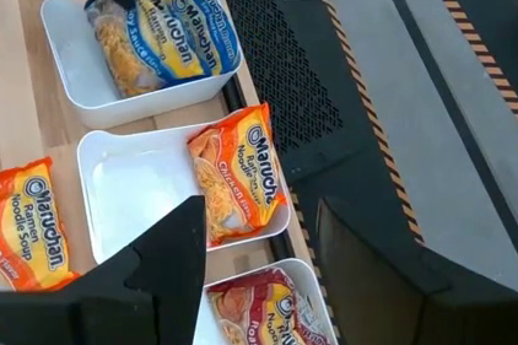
If you swept your eyes up from the bottom edge of the picture, which of the blue Maruchan noodle packet at (194,6) or the orange packet at (6,246) would you come to first?
the orange packet
Suppose something hits the orange packet at (6,246) on the side next to the blue Maruchan noodle packet at (194,6). Does the orange packet at (6,246) move left or right in the image?
left
If the wrist camera were aimed at the blue Maruchan noodle packet at (194,6), which way should it pan to aim at the orange packet at (6,246), right or left?
left
Would the blue Maruchan noodle packet at (194,6) have a bigger row number than the orange packet at (6,246) in an image array where row 0 is the top?
no
